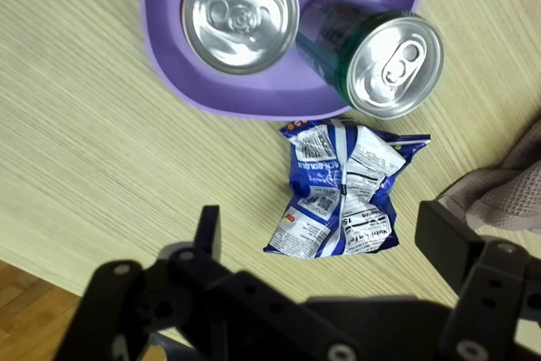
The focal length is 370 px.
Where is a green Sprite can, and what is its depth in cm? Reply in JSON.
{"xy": [370, 48], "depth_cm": 18.6}
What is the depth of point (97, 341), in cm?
7.9
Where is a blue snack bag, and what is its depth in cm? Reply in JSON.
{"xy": [350, 159], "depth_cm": 30.5}
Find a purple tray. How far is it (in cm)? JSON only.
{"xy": [283, 93], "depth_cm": 30.1}
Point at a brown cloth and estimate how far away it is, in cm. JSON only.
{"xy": [510, 197], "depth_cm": 33.6}
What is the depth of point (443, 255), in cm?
13.8
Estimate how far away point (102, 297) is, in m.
0.093
